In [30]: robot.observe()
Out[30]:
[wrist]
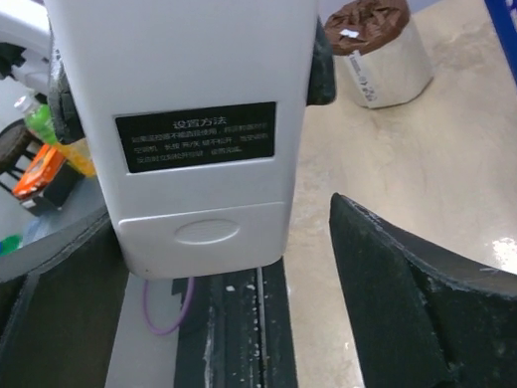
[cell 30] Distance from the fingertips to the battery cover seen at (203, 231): 36 millimeters.
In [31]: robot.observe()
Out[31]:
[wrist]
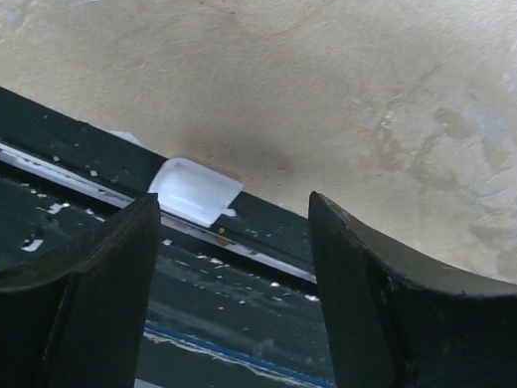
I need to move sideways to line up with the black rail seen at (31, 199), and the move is 92 millimeters left.
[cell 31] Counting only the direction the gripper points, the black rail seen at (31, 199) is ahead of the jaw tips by 15 millimeters.
